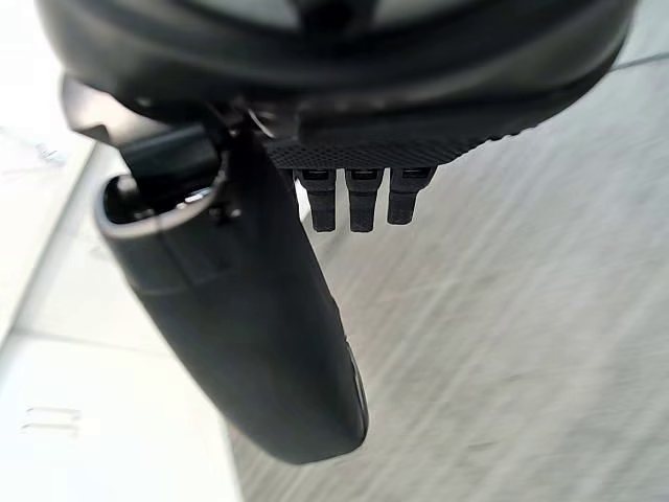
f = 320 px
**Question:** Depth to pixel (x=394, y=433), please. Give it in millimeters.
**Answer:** 752

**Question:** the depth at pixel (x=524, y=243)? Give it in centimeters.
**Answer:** 70.4

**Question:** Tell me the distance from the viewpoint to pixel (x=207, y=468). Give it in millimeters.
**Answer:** 1035

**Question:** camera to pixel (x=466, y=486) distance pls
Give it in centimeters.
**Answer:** 60.8

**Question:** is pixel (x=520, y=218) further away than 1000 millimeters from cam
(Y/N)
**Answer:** N

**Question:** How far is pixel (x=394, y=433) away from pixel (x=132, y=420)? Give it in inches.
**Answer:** 33.8

